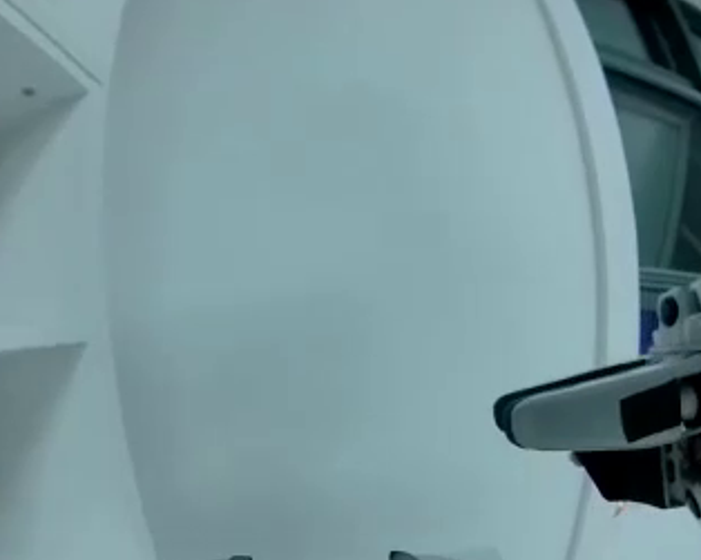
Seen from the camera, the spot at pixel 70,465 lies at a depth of 0.218 m.
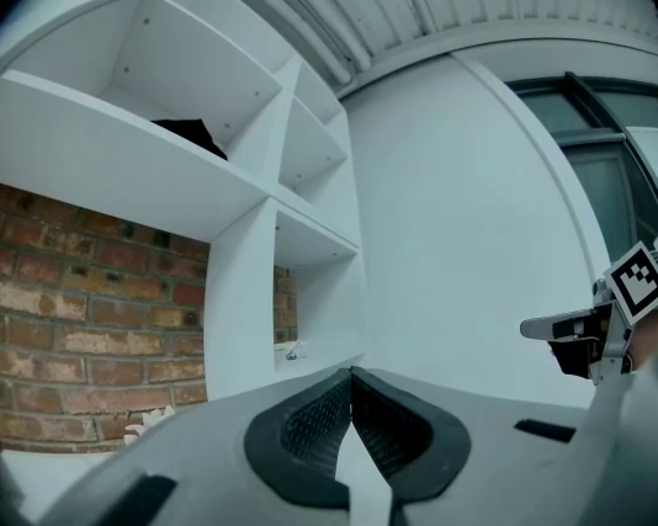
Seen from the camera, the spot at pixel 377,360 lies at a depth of 0.683 m.
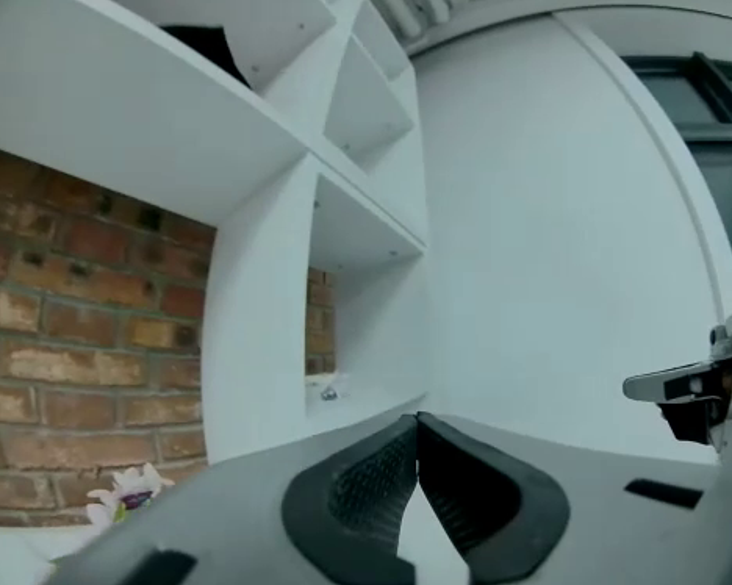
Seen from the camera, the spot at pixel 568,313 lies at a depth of 0.484 m.
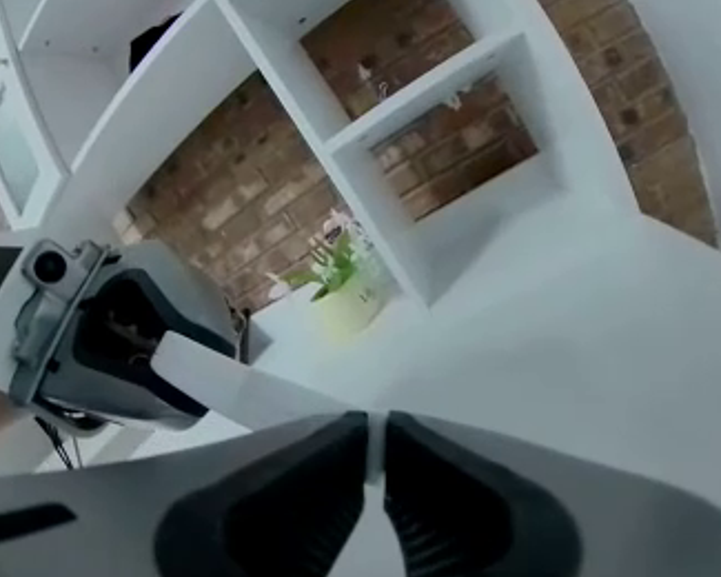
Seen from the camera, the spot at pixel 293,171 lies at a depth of 0.695 m.
